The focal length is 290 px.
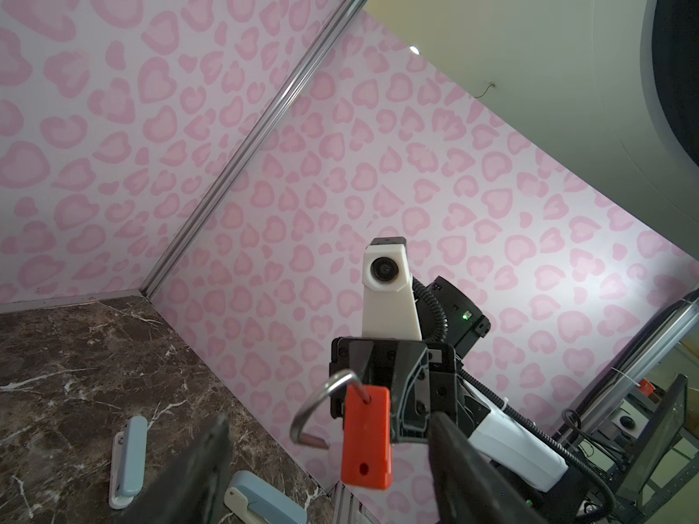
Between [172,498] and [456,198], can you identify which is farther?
[456,198]

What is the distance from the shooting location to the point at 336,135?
78.3cm

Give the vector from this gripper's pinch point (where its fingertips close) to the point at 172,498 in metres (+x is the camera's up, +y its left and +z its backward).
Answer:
(0.004, 0.029, 0.035)

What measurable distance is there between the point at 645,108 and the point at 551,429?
6.428ft

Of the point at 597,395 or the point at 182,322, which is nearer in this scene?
the point at 597,395

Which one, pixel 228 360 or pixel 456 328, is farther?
pixel 228 360

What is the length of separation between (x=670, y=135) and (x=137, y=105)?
2.67 m

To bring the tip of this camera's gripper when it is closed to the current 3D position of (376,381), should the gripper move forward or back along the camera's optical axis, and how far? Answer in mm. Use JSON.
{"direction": "forward", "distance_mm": 146}

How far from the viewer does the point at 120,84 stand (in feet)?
1.42

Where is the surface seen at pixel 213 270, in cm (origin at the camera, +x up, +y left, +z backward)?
(-2.4, 39.4, -81.5)

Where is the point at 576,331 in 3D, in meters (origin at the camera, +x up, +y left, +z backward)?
(-0.153, -0.530, -0.737)

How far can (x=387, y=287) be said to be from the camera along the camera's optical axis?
0.24 meters

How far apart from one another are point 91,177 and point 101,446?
41.8cm

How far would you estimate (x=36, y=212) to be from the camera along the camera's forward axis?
442mm

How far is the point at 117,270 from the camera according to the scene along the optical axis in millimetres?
675

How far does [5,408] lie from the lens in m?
0.37

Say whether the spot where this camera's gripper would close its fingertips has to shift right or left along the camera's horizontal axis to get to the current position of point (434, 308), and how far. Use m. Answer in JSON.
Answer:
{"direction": "right", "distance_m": 0.094}

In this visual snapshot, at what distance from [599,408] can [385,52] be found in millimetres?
932

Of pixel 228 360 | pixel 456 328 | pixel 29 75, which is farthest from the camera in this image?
pixel 228 360

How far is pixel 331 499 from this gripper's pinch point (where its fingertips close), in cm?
80.6

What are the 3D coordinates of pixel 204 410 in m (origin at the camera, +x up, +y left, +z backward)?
(-0.304, 0.320, -0.621)

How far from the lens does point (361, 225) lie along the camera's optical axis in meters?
0.78

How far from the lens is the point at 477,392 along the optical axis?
37.1 centimetres

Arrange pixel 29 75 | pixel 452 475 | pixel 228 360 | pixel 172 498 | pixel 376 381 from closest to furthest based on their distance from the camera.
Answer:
1. pixel 172 498
2. pixel 452 475
3. pixel 376 381
4. pixel 29 75
5. pixel 228 360

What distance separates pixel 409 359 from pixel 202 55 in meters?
0.61

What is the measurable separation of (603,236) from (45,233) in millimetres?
1153

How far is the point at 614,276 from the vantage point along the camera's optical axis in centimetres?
73.0
